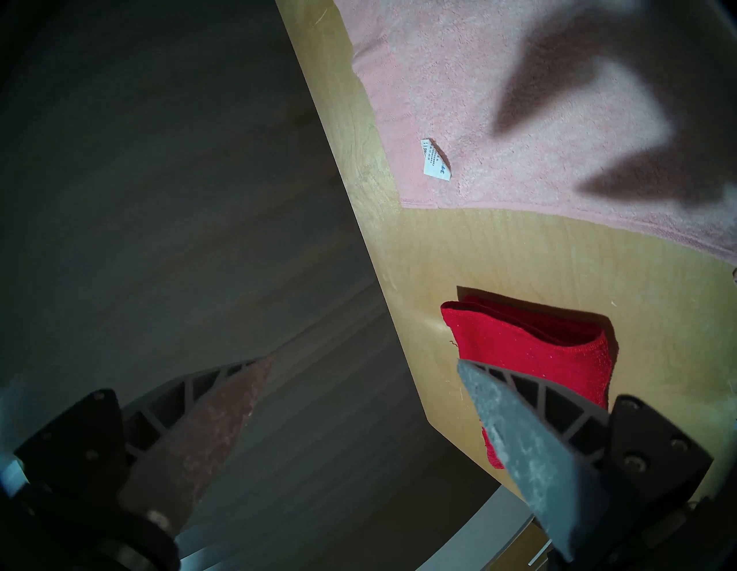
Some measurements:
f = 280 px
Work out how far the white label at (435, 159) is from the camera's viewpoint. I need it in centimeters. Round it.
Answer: 24 centimeters
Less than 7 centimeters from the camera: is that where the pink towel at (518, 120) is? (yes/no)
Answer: no
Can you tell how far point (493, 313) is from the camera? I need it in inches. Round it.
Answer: 10 inches
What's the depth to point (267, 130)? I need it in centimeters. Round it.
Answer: 80 centimeters
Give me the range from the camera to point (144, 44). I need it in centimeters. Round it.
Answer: 53 centimeters
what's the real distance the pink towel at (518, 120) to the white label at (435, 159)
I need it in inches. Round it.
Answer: 3 inches
